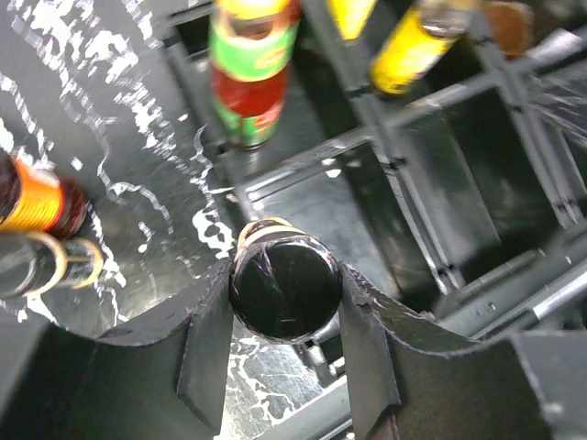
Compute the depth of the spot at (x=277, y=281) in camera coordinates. 12.0 centimeters.
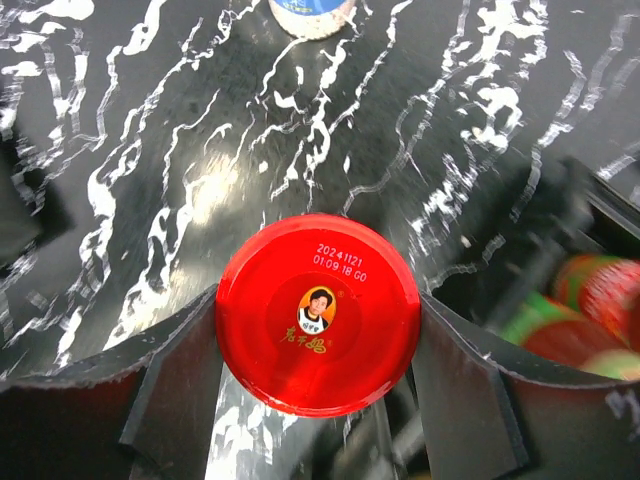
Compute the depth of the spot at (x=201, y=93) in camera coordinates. 27.4 centimeters.
